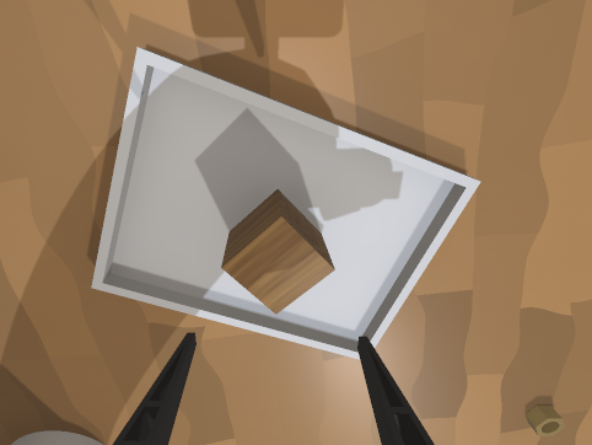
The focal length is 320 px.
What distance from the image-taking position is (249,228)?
0.149 m

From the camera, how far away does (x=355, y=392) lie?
0.778 ft

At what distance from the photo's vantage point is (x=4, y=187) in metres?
0.150

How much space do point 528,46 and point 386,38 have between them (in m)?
0.066

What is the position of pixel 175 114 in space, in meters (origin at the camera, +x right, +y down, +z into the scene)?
(-0.058, -0.051, 0.142)

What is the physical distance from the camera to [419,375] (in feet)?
0.772

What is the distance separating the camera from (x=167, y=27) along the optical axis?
0.426 feet

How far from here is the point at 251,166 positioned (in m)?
0.157

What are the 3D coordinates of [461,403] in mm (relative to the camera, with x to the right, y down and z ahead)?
(120, 133, 252)

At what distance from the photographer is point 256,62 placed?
14.0 centimetres

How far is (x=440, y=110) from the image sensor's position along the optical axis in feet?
0.518
